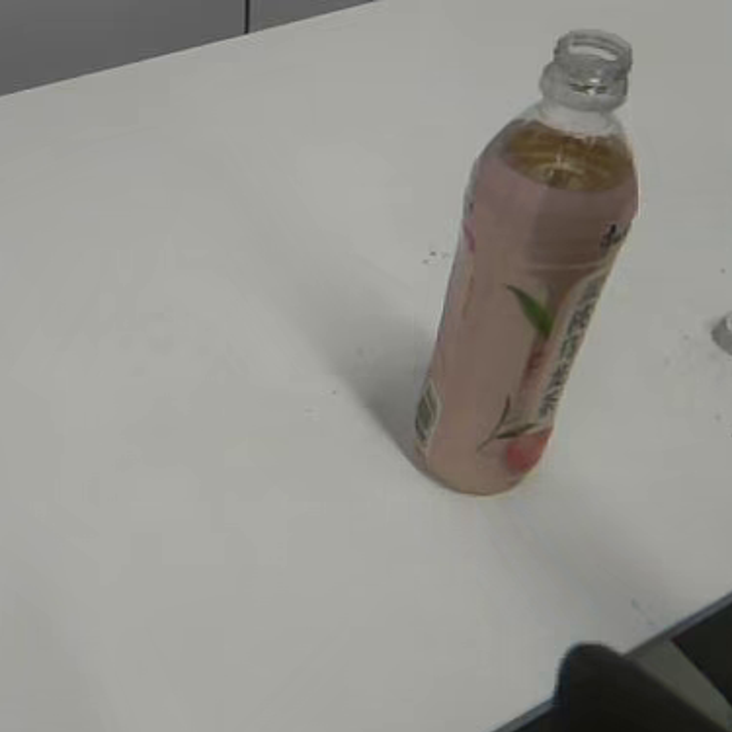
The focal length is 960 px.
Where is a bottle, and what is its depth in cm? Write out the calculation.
Pixel: (553, 186)
Opposite edges: (461, 234), (601, 288)
Span in the image = √((601 - 461)² + (288 - 234)²) = 150 px
Real span ≈ 5.8 cm
Distance from the camera = focal length · real span / span in the image = 960 · 5.8 / 150 = 37.1 cm
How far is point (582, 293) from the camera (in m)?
0.38
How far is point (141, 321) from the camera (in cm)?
54.7
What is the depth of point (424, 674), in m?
0.40
